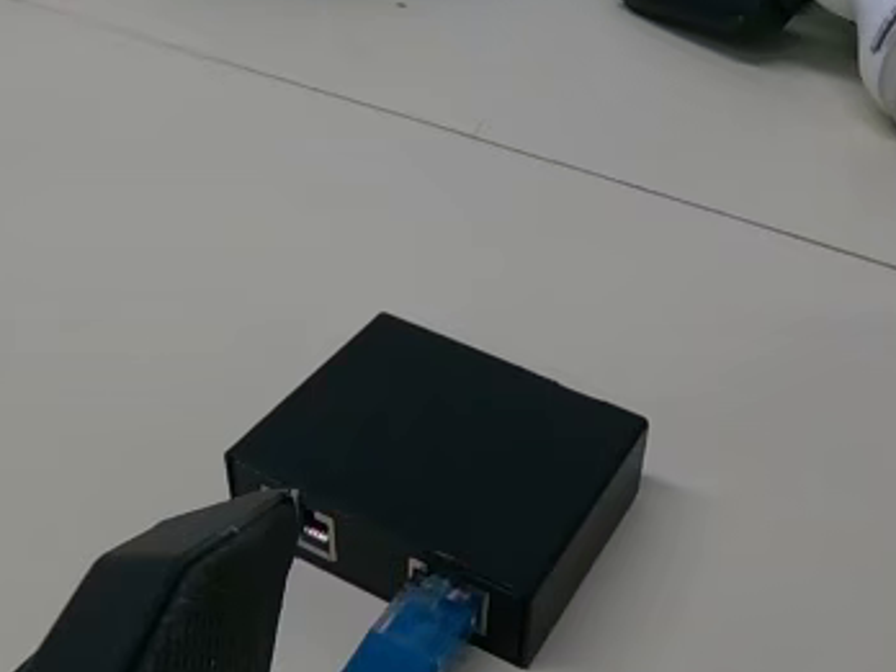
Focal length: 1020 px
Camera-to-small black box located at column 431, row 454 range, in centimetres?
The depth at the small black box located at column 431, row 454 is 16.8 centimeters.
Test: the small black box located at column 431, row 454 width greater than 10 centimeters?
No.
